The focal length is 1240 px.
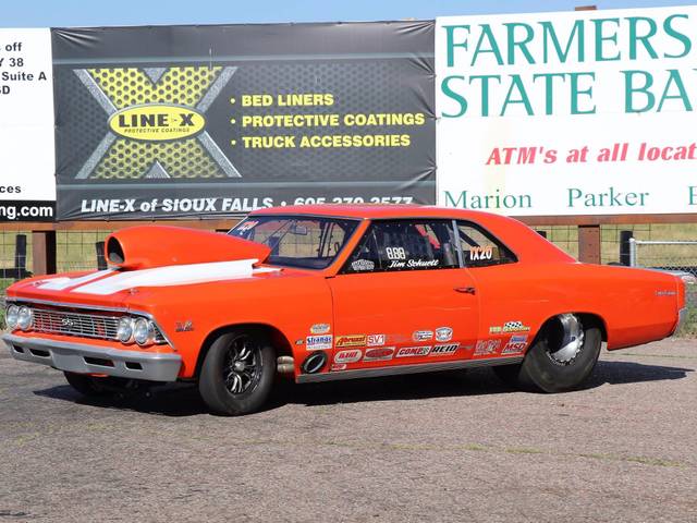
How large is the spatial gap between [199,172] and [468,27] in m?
3.69

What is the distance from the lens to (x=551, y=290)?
29.4 feet

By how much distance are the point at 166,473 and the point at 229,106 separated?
940 centimetres

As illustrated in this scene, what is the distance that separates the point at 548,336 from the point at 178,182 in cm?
698

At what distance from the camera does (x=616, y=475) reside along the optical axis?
6277 mm

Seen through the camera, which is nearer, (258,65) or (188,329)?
(188,329)

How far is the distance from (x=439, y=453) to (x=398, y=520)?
4.84 feet

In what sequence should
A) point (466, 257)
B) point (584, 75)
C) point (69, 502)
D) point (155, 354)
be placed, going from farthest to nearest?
1. point (584, 75)
2. point (466, 257)
3. point (155, 354)
4. point (69, 502)

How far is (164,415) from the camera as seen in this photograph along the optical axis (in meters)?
7.88

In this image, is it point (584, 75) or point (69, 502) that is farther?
point (584, 75)

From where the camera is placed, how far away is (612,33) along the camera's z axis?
14750mm

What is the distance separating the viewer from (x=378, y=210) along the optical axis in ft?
28.7

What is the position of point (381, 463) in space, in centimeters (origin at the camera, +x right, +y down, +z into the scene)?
(17, 106, 647)

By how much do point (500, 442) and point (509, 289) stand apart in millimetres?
1912

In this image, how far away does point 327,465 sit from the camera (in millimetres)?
6414

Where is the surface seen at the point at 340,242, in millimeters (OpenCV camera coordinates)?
(-56, -130, 8453)

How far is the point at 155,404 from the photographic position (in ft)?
27.3

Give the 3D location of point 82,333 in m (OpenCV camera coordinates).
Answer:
(-1.67, 0.46, 7.79)

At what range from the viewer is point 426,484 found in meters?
6.00

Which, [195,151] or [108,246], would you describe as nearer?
[108,246]

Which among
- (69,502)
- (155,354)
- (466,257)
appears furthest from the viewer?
(466,257)

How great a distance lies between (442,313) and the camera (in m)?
8.45

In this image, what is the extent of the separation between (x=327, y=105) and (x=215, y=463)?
30.0 ft
